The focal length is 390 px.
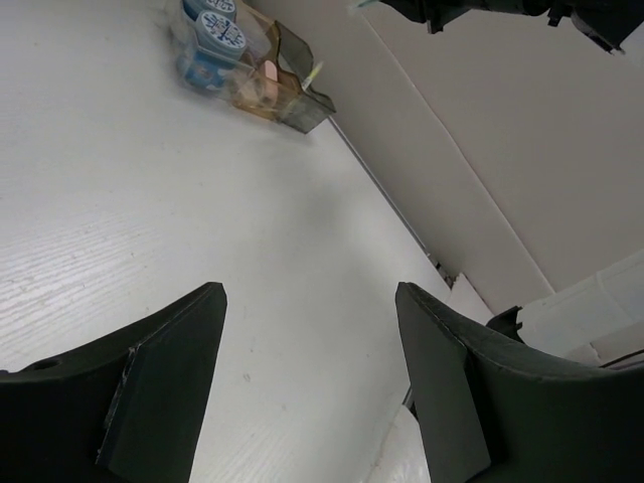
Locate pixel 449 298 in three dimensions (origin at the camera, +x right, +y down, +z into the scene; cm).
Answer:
(22.6, 9.3, 71.4)

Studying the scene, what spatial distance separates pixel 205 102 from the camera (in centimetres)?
50.6

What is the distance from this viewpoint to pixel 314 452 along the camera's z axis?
0.365 metres

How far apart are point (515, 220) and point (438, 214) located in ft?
0.459

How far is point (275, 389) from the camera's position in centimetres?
36.9

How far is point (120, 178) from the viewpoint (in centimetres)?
36.4

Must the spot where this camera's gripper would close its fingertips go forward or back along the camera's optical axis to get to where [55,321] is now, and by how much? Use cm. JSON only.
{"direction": "forward", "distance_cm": 12.2}

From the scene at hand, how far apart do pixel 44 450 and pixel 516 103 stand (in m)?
0.734

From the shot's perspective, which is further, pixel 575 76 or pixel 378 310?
pixel 575 76

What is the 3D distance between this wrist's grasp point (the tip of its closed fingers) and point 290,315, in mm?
286

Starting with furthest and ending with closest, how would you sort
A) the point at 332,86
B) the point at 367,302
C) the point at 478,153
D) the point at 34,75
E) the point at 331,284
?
1. the point at 332,86
2. the point at 478,153
3. the point at 367,302
4. the point at 331,284
5. the point at 34,75

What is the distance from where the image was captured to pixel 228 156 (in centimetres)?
48.6

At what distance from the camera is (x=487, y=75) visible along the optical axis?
0.647m

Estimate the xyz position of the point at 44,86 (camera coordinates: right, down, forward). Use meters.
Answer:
(-0.256, -0.147, 0.356)

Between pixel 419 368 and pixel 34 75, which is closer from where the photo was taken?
pixel 419 368

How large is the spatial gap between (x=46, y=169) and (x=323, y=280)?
1.003 feet

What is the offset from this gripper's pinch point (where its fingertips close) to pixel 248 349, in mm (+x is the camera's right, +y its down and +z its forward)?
(-67, 80, 221)

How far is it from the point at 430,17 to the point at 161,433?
18.91 inches

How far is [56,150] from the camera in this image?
33.3 centimetres

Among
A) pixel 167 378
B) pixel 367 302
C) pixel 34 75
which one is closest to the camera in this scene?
pixel 167 378

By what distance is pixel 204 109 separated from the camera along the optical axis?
1.633ft

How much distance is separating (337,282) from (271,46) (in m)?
0.368

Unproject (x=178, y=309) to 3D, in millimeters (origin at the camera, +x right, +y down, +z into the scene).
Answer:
(-42, 18, 112)

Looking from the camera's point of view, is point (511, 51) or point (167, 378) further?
point (511, 51)

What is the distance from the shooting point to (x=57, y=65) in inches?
14.80

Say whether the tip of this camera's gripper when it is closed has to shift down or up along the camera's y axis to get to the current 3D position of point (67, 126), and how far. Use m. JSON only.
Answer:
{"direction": "up", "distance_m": 0.126}

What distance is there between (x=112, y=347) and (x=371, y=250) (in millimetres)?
541
